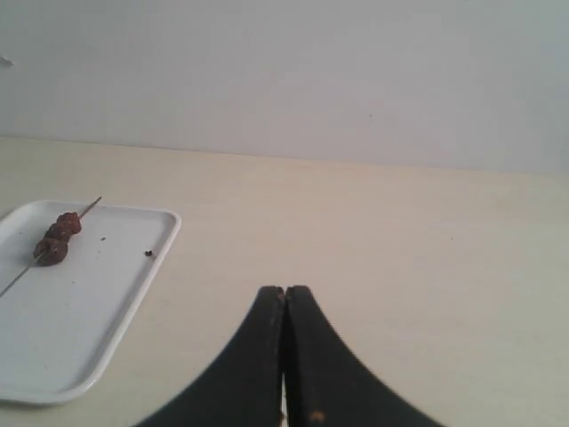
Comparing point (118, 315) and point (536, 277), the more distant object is point (536, 277).
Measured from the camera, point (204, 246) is 18.6 inches away.
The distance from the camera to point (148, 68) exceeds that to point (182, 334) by 10.2 inches.
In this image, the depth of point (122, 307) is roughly 15.2 inches.
